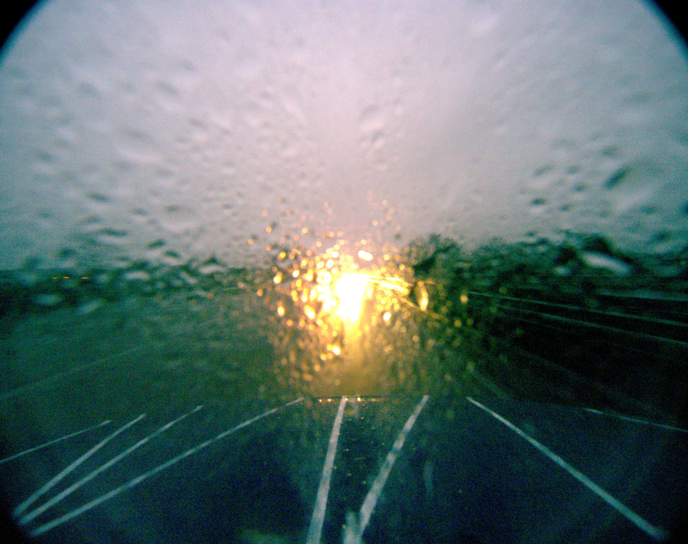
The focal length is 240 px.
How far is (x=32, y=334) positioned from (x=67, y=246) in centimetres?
1930

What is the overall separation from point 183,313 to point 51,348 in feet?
16.9

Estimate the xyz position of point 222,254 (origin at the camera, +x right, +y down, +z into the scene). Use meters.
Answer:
(-26.36, -4.36, 52.03)

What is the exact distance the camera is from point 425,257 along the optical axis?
226 ft

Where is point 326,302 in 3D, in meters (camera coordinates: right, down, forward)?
(-1.04, 1.58, 13.72)

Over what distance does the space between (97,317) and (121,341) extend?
7173mm

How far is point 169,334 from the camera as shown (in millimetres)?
7398

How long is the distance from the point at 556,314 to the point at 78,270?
105ft

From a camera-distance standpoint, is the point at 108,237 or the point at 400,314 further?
the point at 108,237

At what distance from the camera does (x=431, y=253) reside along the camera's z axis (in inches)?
2367

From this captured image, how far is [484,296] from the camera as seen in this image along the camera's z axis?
7.86m

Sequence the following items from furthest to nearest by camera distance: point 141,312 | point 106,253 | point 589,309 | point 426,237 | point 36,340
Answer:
1. point 426,237
2. point 106,253
3. point 141,312
4. point 36,340
5. point 589,309

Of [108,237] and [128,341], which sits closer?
[128,341]

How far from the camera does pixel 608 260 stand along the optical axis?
1503 inches

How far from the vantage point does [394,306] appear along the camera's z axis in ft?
37.7

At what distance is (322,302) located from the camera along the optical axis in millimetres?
13780

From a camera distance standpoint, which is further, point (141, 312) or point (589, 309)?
point (141, 312)

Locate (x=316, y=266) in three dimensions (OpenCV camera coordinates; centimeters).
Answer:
(-883, -258, 7380)

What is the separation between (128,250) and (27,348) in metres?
22.2

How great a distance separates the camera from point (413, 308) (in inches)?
412

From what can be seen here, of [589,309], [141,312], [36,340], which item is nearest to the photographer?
[589,309]

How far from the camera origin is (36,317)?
12.1 m

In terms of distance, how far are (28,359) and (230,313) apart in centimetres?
601
